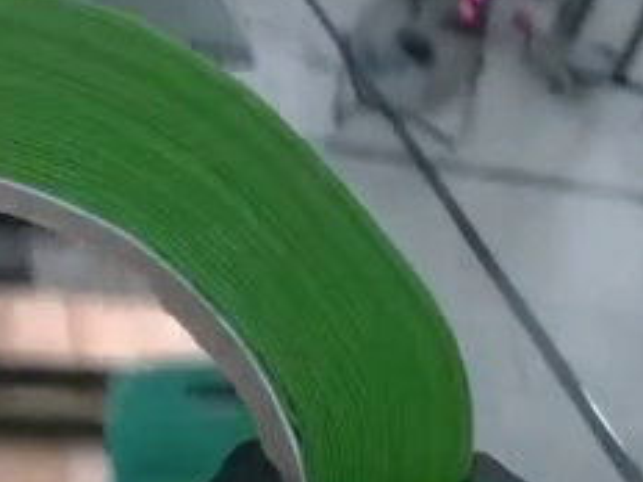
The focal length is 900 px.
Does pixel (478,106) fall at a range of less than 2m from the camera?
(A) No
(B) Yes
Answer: A
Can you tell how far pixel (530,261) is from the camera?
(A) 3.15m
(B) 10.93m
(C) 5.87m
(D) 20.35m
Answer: A
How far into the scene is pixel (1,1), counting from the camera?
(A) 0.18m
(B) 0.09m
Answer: B
